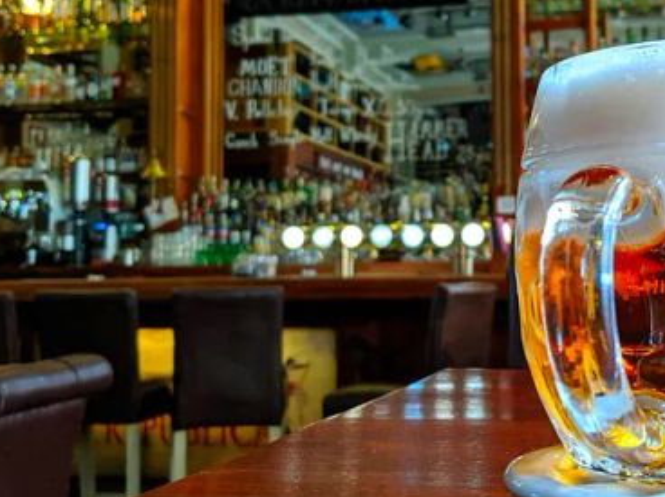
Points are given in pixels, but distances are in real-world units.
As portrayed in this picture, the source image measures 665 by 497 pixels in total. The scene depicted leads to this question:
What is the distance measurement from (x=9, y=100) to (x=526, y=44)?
3392 millimetres

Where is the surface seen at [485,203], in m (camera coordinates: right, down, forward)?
(0.94, -0.28, 6.20)

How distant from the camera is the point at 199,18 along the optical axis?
665 centimetres

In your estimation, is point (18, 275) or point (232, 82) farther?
point (232, 82)

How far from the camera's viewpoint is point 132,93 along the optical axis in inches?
264

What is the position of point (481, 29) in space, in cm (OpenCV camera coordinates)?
(179, -263, 1202)

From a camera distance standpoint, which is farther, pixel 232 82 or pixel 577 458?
pixel 232 82

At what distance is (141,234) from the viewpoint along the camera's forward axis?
20.8 feet

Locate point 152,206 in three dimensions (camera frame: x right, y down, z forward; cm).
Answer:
(-108, -25, 625)

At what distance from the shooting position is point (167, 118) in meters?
6.40

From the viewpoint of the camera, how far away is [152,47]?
6.49 metres

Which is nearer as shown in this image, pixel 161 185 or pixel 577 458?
pixel 577 458

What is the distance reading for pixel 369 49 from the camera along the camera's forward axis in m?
12.7

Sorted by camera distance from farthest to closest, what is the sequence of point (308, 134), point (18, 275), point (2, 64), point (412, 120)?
point (412, 120), point (308, 134), point (2, 64), point (18, 275)

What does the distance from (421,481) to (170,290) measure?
3.21 m

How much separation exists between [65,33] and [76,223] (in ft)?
4.93

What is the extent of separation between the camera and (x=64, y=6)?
6.94 metres

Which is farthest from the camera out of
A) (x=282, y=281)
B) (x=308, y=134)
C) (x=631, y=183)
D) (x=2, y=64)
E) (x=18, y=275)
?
(x=308, y=134)

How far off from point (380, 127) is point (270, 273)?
7.50m

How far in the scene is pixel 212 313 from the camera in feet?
10.7

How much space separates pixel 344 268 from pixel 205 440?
1046 mm

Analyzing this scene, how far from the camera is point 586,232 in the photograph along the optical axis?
43 centimetres

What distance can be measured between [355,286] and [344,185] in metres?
3.63
